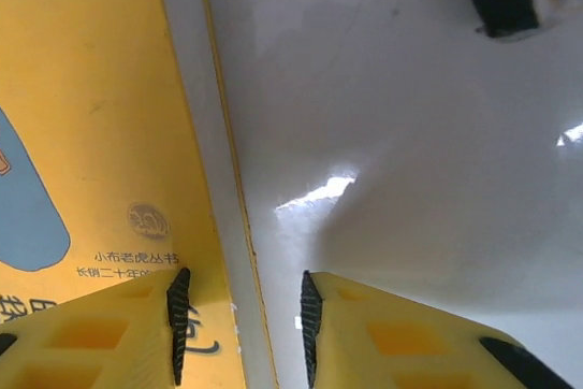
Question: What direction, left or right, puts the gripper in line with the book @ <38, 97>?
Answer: left

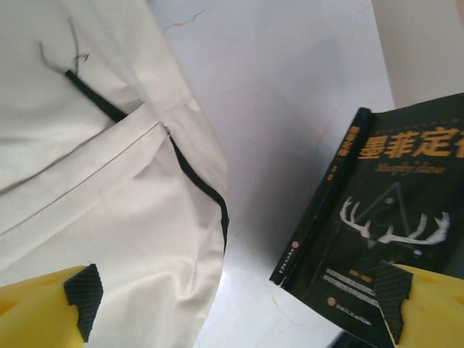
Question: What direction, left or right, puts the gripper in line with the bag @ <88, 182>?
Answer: left

